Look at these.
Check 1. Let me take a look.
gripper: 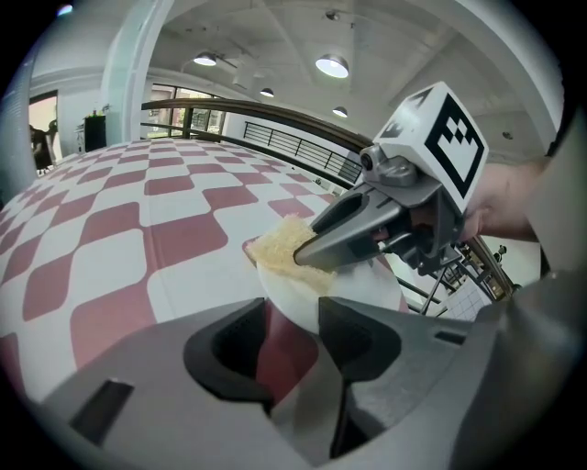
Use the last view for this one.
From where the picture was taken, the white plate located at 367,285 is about 13.4 centimetres away.
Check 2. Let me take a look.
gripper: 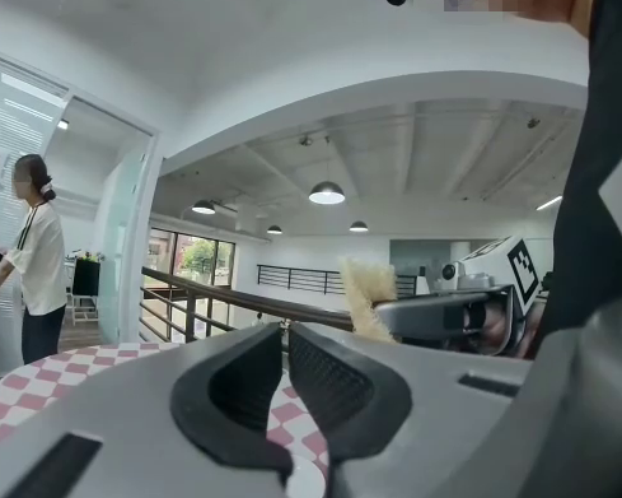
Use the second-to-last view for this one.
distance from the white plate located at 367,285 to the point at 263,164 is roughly 44.0 centimetres
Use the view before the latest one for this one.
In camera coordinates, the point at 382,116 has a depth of 359.6 centimetres.
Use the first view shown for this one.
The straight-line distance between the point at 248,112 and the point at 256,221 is 76.8 centimetres.
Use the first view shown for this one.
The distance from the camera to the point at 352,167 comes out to 537.2 centimetres.
